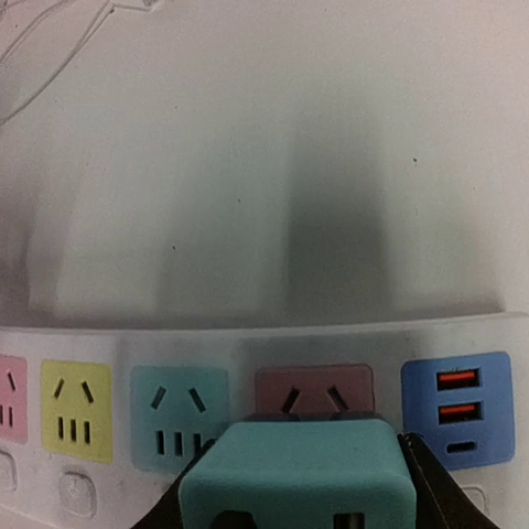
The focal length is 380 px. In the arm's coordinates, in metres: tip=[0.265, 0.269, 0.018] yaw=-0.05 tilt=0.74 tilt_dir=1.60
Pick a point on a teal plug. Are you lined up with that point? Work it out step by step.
Teal plug: pixel (299, 474)
Spot straight below the gripper: (310, 458)
Offset right in the image ≈ 0.001 m
Offset up in the image ≈ 0.005 m (as if seen from straight overhead; perspective puts the point's pixel below the landing spot)
Image right, in the arm's axes = (cos(yaw), sin(yaw)) = (cos(-0.05), sin(-0.05)) = (0.999, -0.050)
Image up, in the arm's axes = (-sin(yaw), cos(yaw)) = (0.050, 0.999)
Move = offset right · image right + offset up · image up = 0.001 · (0.999, -0.050) + 0.005 · (0.050, 0.999) = (0.001, 0.005) m
New position = tip + move = (0.265, 0.269) + (0.001, 0.005) = (0.266, 0.274) m
Distance to move = √(0.001² + 0.005²) = 0.005 m
Lined up (within 0.02 m)? 0.005 < 0.02, so yes
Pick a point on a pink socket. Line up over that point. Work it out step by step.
Pink socket: pixel (314, 388)
Spot straight below the gripper: (310, 458)
Offset right in the image ≈ 0.002 m
Offset up in the image ≈ 0.020 m
Image right, in the arm's axes = (cos(yaw), sin(yaw)) = (cos(-0.05), sin(-0.05)) = (0.999, -0.050)
Image up, in the arm's axes = (-sin(yaw), cos(yaw)) = (0.050, 0.999)
Move = offset right · image right + offset up · image up = 0.002 · (0.999, -0.050) + 0.020 · (0.050, 0.999) = (0.003, 0.020) m
New position = tip + move = (0.265, 0.269) + (0.003, 0.020) = (0.268, 0.289) m
Distance to move = √(0.003² + 0.020²) = 0.02022 m
Lined up to begin with (within 0.02 m)? 0.02022 ≥ 0.02, so no
